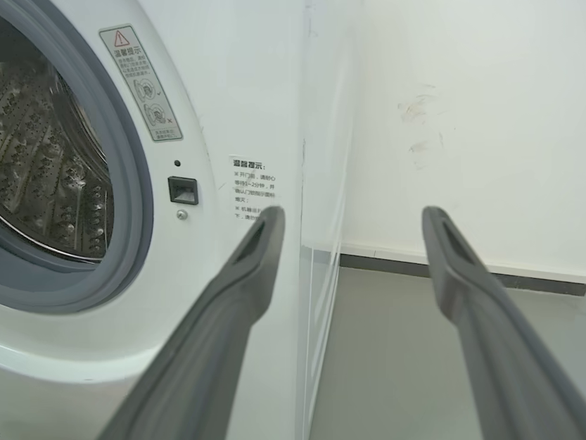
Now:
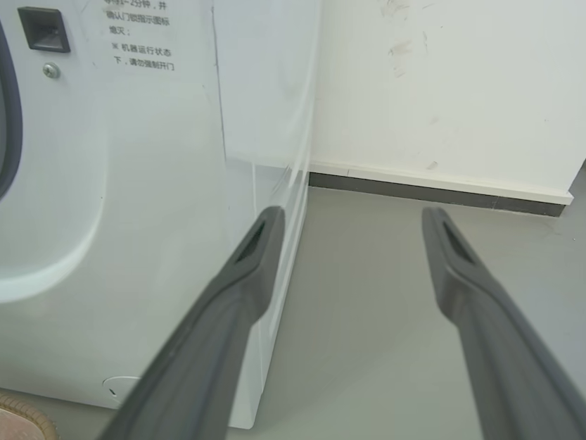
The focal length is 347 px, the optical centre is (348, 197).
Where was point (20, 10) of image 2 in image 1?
[169, 179]
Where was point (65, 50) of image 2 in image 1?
[195, 203]
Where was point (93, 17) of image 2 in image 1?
[225, 192]
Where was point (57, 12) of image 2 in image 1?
[194, 180]
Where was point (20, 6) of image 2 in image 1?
[169, 176]
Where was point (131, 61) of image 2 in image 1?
[246, 217]
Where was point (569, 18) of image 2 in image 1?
[569, 119]
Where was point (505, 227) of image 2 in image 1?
[529, 307]
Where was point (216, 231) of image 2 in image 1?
[286, 329]
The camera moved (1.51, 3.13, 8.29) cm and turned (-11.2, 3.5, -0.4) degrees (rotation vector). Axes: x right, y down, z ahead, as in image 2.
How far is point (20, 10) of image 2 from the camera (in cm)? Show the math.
Same point in image 1: (169, 179)
Lens distortion: too large to triangulate
Estimated depth ≈ 17.4 cm
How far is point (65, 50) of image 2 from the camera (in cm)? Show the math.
Same point in image 1: (195, 203)
Lens distortion: too large to triangulate
Estimated depth ≈ 18.5 cm
